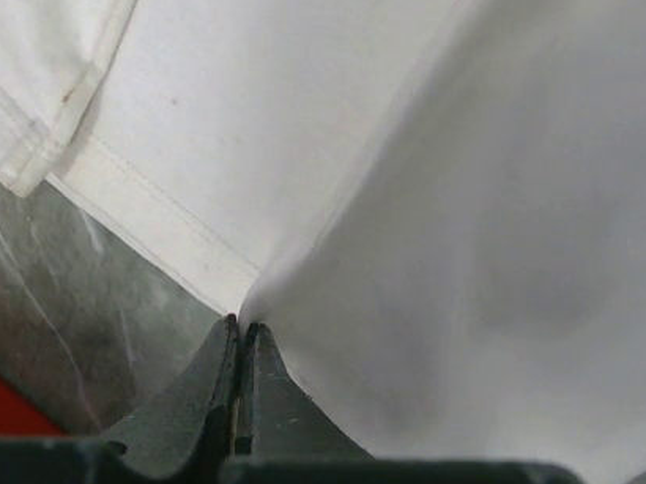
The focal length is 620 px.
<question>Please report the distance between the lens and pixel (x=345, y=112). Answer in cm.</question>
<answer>~15.8 cm</answer>
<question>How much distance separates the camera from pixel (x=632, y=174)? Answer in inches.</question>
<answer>~5.6 in</answer>
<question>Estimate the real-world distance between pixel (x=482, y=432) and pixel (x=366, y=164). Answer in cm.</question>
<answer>~8.2 cm</answer>
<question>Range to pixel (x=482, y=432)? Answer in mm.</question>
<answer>~175 mm</answer>
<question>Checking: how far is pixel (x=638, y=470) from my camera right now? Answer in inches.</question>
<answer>~6.5 in</answer>
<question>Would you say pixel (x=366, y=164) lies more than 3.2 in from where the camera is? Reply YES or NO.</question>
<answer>YES</answer>
